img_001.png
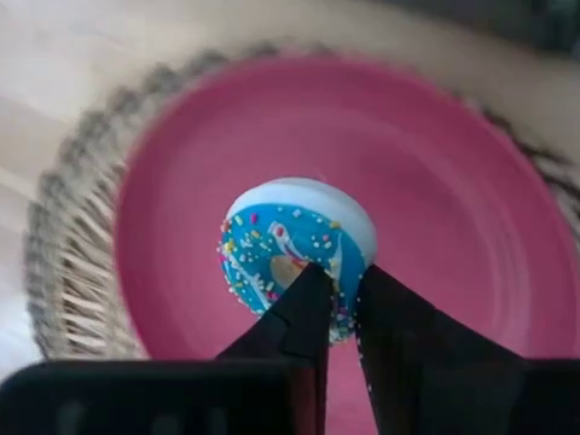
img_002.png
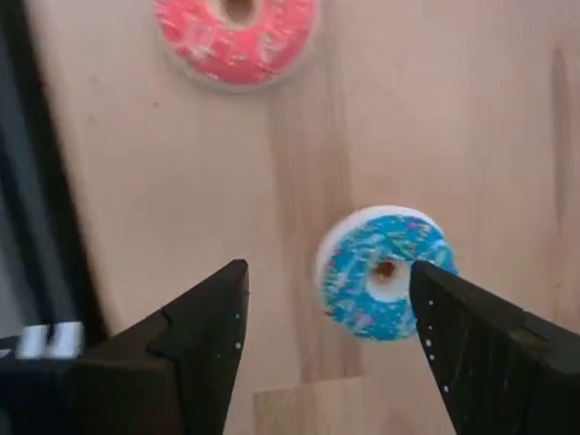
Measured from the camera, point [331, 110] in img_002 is 5.1 in away.
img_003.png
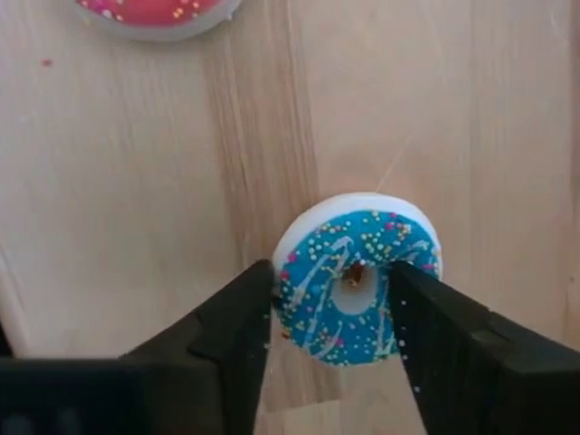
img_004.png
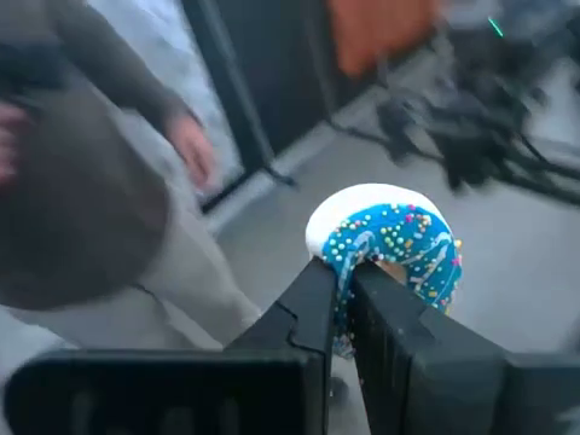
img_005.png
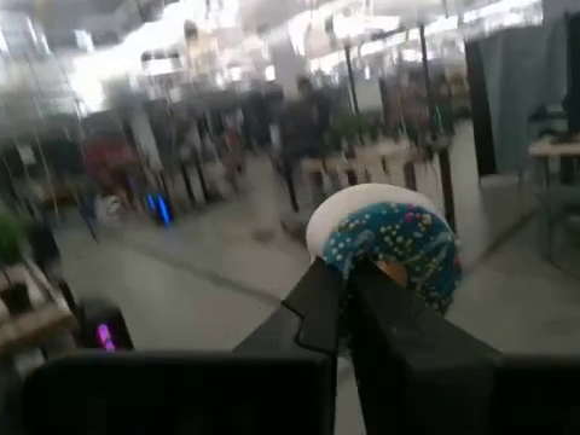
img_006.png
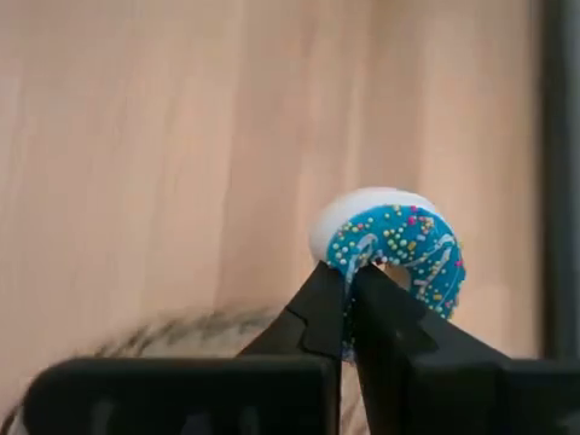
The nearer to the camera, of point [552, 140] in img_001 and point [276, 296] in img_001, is point [276, 296] in img_001.
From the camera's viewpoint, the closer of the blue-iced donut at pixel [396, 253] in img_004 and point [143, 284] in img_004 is the blue-iced donut at pixel [396, 253] in img_004.
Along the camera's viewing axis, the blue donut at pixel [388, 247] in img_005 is 3.8 in out.
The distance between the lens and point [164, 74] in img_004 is 68.7 in.
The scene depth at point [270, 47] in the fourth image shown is 80.8 in.
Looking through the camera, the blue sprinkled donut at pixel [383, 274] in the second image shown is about 5.1 in away.
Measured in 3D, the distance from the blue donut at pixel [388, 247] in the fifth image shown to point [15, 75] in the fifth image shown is 199.6 in.
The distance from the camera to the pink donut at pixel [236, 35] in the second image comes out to 4.2 in.
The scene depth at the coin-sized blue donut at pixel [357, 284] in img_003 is 4.0 in.
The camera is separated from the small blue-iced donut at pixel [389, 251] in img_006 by 3.9 in.
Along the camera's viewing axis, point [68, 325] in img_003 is 4.4 in out.
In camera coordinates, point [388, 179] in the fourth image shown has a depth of 81.4 in.
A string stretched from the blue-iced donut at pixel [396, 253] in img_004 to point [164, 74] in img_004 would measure 73.2 in.
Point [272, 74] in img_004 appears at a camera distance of 83.5 in.
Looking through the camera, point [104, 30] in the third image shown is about 3.6 in away.
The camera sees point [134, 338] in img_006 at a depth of 9.8 in.
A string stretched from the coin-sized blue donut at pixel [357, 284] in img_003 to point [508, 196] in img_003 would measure 2.1 in.
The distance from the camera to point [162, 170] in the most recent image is 10.5 in.
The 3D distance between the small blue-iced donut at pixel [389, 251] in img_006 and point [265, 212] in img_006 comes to 7.1 in.
